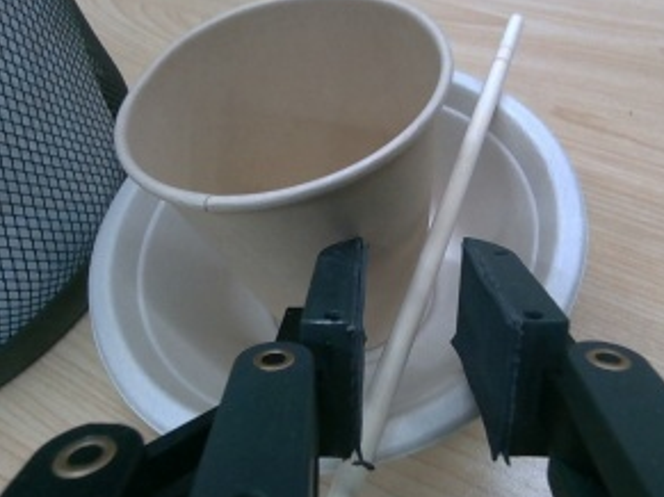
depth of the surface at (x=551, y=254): 5.1 in
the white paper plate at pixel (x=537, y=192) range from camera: 5.6 in
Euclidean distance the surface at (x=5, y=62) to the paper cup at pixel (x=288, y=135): 3.4 in
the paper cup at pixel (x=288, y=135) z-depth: 6.0 in
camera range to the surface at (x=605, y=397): 2.3 in
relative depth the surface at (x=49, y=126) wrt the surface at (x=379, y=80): 1.3 in
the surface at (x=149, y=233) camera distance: 6.3 in
